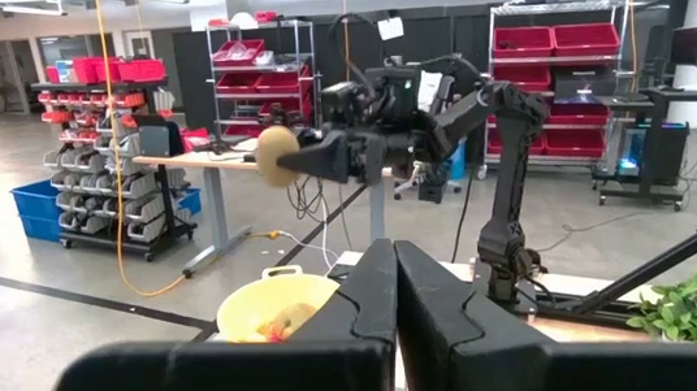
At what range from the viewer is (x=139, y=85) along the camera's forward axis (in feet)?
8.89

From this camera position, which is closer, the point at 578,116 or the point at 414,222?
the point at 414,222

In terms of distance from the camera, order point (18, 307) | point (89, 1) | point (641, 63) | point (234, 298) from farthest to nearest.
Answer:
point (89, 1) > point (641, 63) > point (18, 307) > point (234, 298)

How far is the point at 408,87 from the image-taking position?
1.778 feet

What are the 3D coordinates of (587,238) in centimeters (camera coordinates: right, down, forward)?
(174.9, 31.4, 304.2)

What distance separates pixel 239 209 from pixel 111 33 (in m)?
3.56

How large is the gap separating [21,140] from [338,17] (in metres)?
4.54

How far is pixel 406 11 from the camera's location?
4.91 metres

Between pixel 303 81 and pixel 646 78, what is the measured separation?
350.1cm

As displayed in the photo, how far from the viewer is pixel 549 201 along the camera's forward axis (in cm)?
376.3

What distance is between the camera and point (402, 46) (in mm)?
4897

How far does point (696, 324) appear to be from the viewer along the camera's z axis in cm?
59.4

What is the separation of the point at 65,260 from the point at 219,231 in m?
1.10

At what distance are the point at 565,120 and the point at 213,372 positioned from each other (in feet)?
15.25

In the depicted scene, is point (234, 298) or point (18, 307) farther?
point (18, 307)

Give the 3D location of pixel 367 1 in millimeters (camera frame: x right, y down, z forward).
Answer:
(228, -2335, 5018)

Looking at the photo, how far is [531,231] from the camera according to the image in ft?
10.42

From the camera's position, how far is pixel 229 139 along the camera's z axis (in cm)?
284.2

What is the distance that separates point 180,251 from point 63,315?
846 mm

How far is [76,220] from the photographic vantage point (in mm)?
3132

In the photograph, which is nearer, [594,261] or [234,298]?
[234,298]

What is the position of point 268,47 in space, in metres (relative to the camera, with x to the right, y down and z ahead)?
(-0.982, -1.825, 5.160)

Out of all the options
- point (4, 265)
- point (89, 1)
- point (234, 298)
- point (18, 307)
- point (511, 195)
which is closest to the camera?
point (234, 298)
